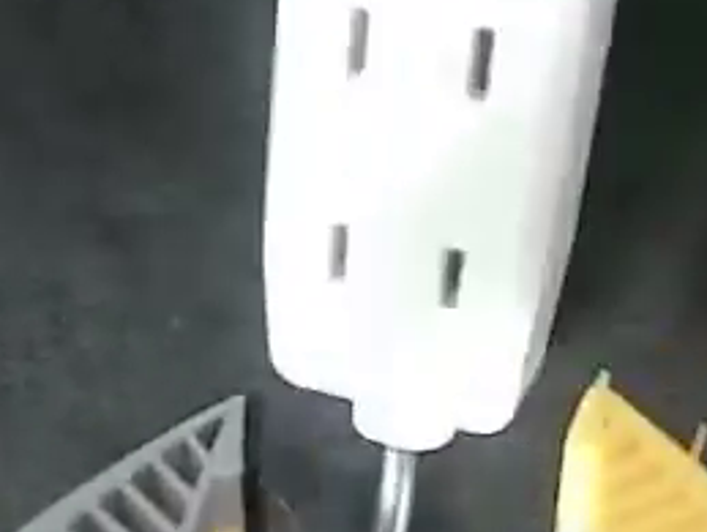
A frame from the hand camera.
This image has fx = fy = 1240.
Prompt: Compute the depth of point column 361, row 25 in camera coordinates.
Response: Around 4.8 inches.

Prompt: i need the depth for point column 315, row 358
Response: About 5.3 inches.

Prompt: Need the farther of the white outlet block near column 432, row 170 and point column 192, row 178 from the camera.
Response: Point column 192, row 178 is farther.

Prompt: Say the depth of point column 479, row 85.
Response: It's about 4.7 inches away.

